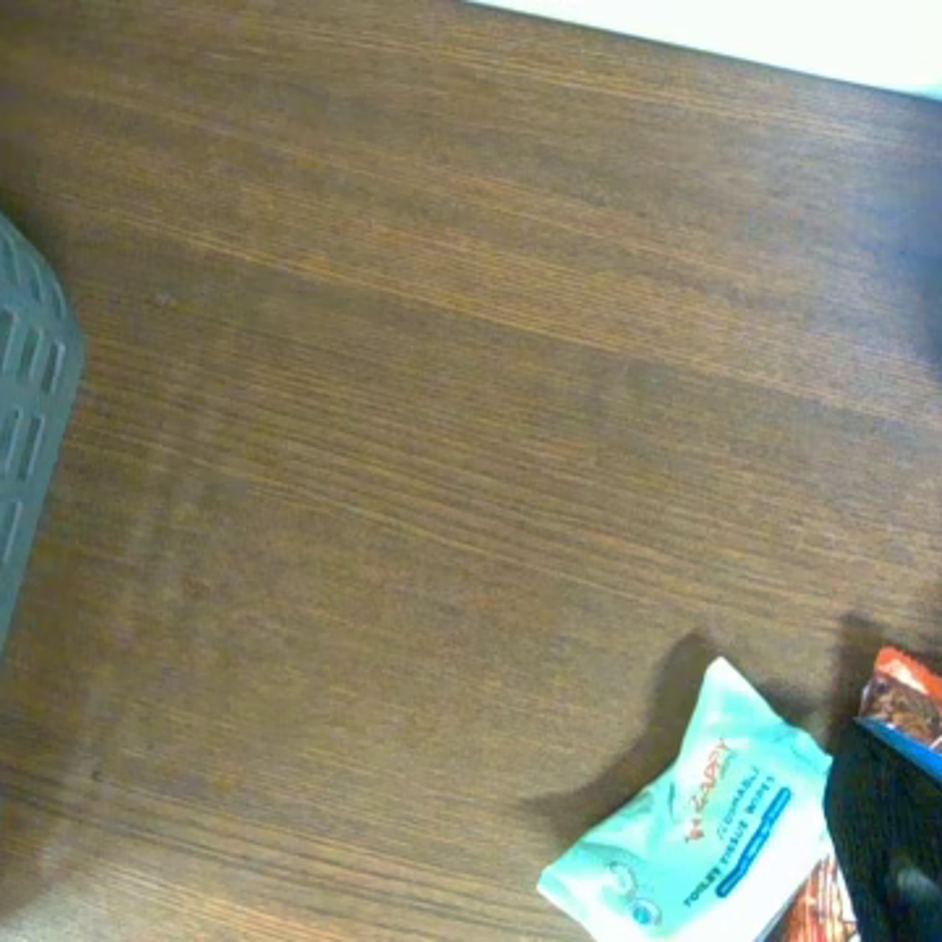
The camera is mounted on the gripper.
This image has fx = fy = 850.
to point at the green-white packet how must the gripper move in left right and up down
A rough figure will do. right 4 in and down 9 in
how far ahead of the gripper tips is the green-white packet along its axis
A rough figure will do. 7 in
